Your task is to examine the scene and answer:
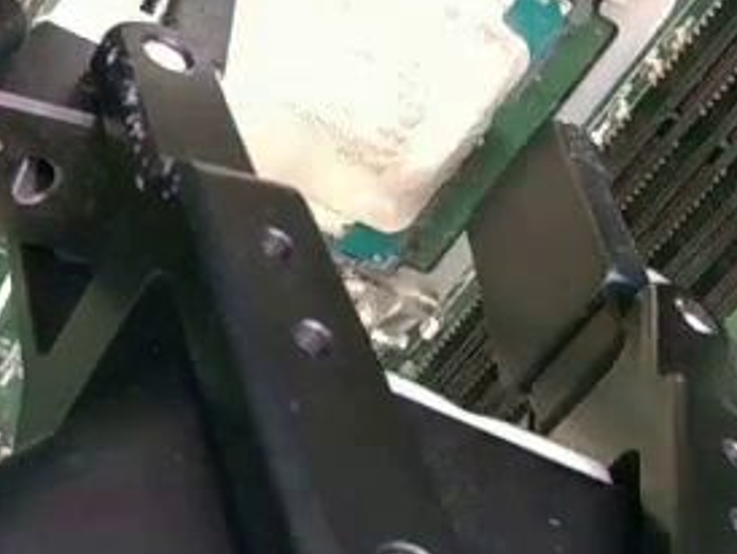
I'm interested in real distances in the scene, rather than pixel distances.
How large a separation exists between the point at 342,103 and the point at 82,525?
0.333 feet

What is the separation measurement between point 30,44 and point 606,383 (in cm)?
7.0

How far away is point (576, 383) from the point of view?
121 millimetres

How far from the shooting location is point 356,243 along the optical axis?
17.3 centimetres

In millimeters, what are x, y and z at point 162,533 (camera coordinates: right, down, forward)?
(-13, 15, 67)

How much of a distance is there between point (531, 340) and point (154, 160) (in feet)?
0.186

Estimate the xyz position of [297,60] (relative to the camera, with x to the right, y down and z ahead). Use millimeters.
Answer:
(-10, -31, 152)

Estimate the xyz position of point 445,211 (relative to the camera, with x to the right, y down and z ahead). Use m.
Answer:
(0.012, -0.011, 0.176)

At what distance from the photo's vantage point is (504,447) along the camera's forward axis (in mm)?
91

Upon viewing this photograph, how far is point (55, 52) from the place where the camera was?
0.109 metres

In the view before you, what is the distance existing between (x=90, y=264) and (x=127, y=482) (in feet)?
0.144

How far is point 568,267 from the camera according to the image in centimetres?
13.1

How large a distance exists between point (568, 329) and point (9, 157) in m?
0.066

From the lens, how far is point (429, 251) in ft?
0.592

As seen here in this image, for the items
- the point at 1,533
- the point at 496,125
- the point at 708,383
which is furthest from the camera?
the point at 496,125

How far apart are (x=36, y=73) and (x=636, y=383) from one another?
68 mm

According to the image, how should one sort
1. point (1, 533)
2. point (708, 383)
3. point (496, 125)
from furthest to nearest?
point (496, 125) → point (708, 383) → point (1, 533)

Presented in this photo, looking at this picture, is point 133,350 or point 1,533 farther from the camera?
point 133,350

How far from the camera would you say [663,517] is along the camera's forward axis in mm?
87

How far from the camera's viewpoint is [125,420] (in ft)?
0.240

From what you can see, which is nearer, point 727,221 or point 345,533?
point 345,533

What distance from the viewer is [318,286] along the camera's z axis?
84 millimetres

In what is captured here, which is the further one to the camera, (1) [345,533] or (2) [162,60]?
(2) [162,60]
